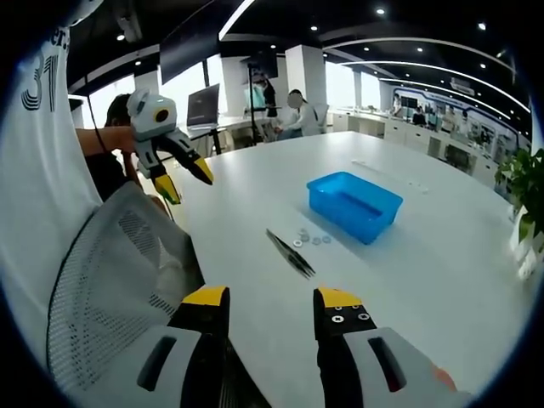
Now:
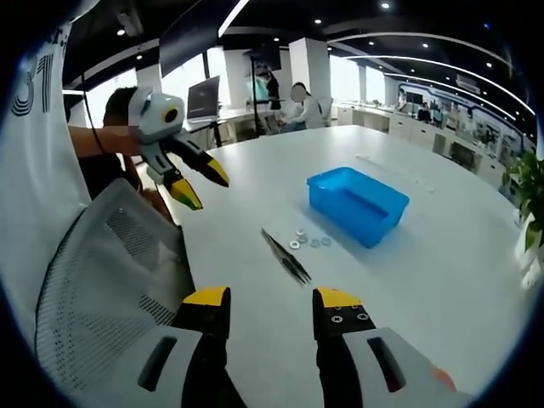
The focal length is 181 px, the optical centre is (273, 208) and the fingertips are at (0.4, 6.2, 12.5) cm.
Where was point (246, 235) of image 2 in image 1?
[251, 236]
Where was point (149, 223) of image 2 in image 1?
[157, 223]
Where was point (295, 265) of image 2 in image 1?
[299, 260]
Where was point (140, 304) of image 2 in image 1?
[151, 301]
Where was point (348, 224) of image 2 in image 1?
[345, 224]
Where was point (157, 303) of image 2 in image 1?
[168, 298]
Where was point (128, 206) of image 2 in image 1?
[137, 207]
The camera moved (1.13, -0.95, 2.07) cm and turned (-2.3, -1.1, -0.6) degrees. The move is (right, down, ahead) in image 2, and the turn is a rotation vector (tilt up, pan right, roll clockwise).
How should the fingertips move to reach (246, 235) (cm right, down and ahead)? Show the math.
Match in image 1: (251, 236)
Lens distortion: small
With the camera's turn undone = (251, 236) rotated by (2.3, 1.1, 0.6) degrees = (254, 228)
Shift in x = 254 - 246 = 8 px, too small to triangulate
Depth by eye ~ 29.2 cm
Right of the camera ~ -4.4 cm
Down from the camera ~ 4.5 cm
Offset = (right, down, depth) - fingertips = (-4.4, 4.5, 29.2) - (0.4, 6.2, 12.5) = (-4.8, -1.7, 16.7) cm
Would closing now pinch that exact spot? no
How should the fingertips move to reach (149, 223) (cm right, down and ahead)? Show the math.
Match in image 1: (157, 223)
Lens distortion: too large to triangulate
Depth by eye ~ 24.7 cm
Right of the camera ~ -20.7 cm
Down from the camera ~ 2.5 cm
Offset = (right, down, depth) - fingertips = (-20.7, 2.5, 24.7) - (0.4, 6.2, 12.5) = (-21.1, -3.7, 12.2) cm
Would closing now pinch that exact spot? no
